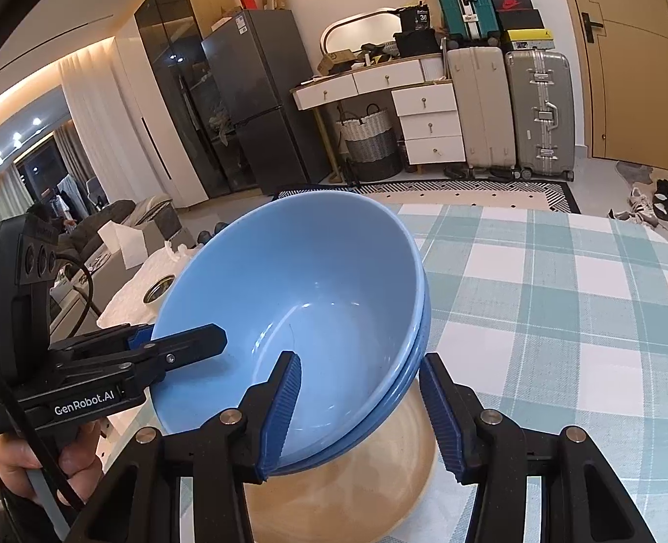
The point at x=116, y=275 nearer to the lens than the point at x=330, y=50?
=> yes
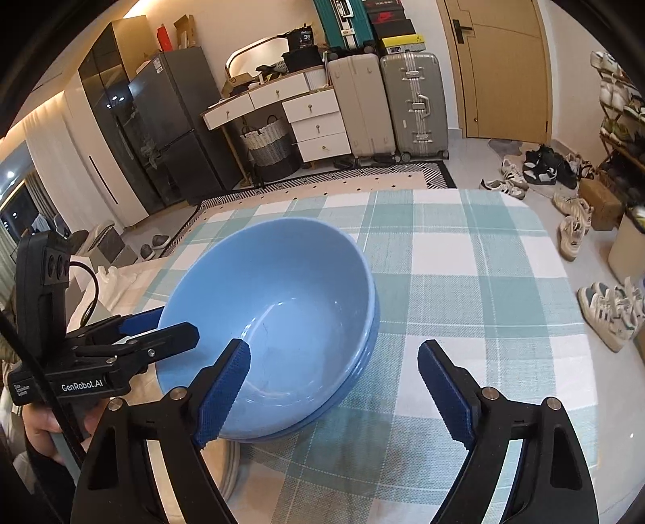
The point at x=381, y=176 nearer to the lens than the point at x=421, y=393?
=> no
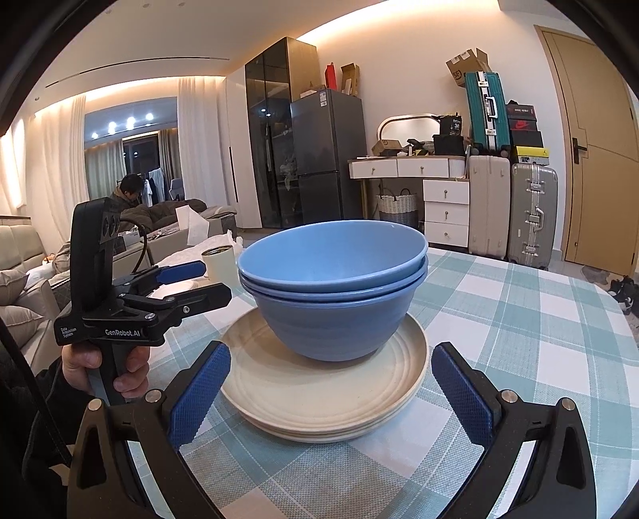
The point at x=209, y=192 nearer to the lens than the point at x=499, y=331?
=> no
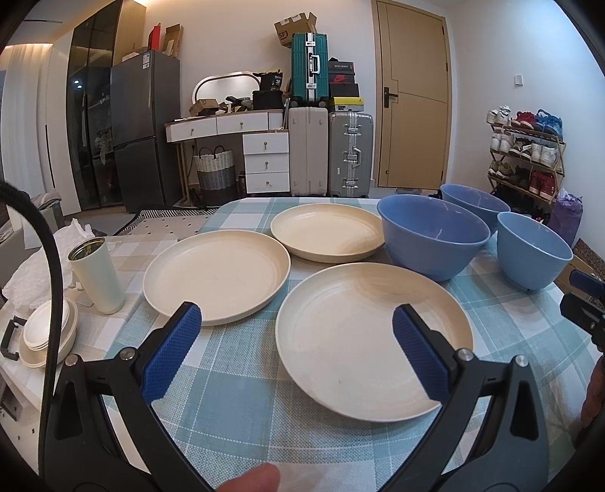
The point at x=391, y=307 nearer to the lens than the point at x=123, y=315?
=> yes
